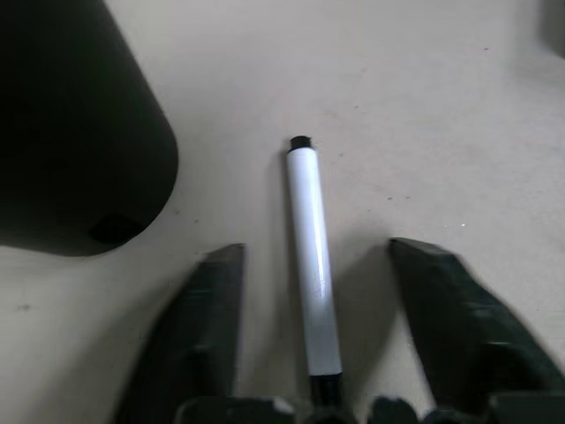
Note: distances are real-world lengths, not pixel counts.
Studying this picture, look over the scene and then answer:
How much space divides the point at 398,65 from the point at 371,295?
0.277ft

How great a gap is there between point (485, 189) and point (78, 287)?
0.13 m

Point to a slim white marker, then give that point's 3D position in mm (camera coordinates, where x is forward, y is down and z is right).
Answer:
(313, 274), at (98, 17, 9)

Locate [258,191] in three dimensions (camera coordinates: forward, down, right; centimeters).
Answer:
(11.5, -0.7, -0.8)

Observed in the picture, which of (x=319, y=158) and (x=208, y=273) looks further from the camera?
(x=319, y=158)

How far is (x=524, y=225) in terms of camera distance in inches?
4.28

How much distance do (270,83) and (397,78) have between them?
46 millimetres

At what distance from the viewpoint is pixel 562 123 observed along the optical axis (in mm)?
120

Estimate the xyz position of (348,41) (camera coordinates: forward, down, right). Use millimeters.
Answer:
(134, -67, 26)

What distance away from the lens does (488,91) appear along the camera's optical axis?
12.5 cm

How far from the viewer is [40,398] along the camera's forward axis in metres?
0.10

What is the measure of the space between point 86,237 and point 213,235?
1.39 inches

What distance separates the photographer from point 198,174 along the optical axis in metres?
0.12

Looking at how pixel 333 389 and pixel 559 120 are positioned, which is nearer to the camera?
pixel 333 389

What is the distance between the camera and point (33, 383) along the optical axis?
9.6 cm

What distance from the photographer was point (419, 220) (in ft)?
0.36

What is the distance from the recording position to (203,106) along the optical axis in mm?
125

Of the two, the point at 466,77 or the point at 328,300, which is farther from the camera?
the point at 466,77
